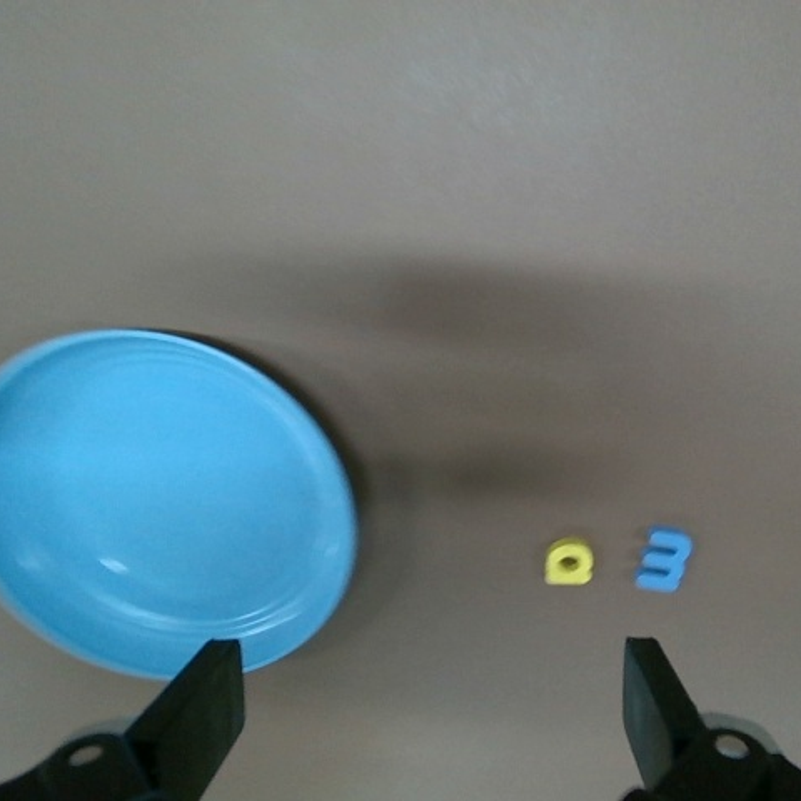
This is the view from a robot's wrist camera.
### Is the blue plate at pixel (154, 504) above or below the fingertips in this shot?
above

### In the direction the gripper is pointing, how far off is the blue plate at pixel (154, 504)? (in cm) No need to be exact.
18 cm

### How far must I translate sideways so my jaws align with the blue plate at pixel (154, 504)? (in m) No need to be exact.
0.16 m left

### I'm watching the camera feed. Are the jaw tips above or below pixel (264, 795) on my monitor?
above

